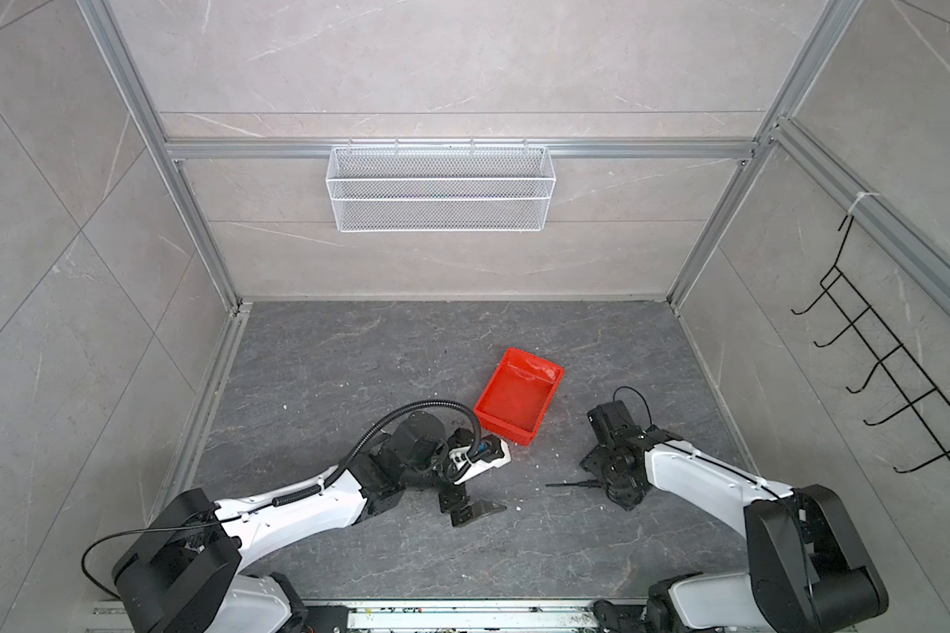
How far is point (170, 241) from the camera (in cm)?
98.7
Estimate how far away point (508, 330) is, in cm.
117.1
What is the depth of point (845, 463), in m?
0.78
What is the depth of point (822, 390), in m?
0.83
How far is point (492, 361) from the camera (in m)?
1.11
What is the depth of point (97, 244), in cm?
76.5
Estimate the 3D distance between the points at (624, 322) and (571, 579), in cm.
65.3
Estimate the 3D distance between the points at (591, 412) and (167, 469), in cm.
86.5
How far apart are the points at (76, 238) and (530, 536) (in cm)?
91.2
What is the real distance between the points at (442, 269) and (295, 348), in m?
0.42
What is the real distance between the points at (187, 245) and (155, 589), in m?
0.84
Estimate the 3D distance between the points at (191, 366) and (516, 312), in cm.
79.9
